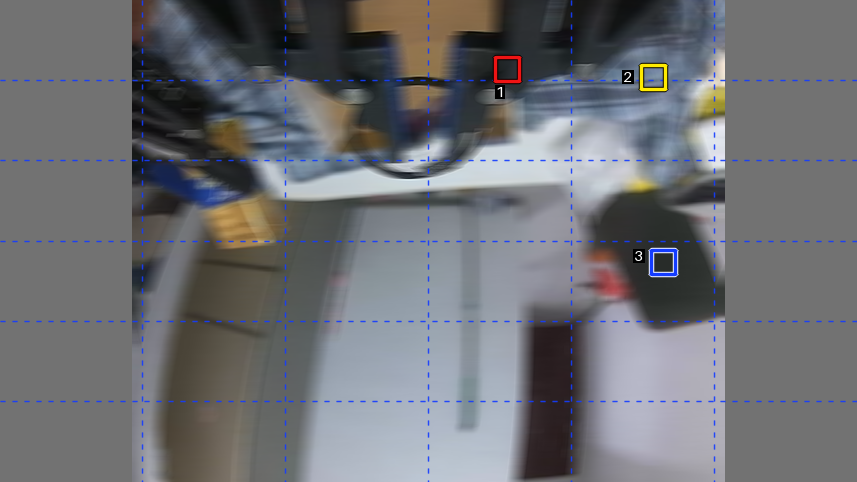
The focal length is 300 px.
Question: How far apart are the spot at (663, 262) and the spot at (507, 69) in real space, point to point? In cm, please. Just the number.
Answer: 91.6

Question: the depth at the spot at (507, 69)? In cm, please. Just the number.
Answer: 6.4

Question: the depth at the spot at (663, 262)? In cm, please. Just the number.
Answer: 67.7

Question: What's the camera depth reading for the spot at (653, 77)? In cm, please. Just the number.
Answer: 19.0

